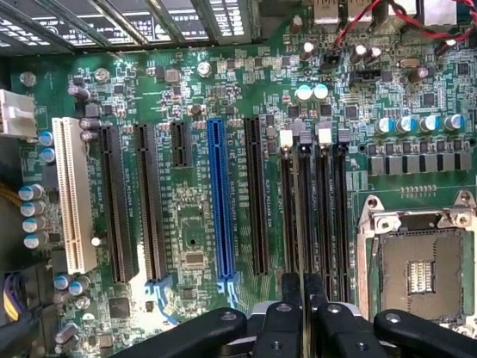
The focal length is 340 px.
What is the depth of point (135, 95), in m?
0.194
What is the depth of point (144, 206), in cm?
18.9
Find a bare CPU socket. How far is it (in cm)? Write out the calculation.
Pixel: (422, 267)
Edges: (381, 275), (460, 275)
Size in pixels = 460 − 381 = 79 px
Real size ≈ 4.8 cm
Depth = focal length × real size / size in pixels = 340 × 4.8 / 79 = 20.7 cm
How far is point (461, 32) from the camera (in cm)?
19.4
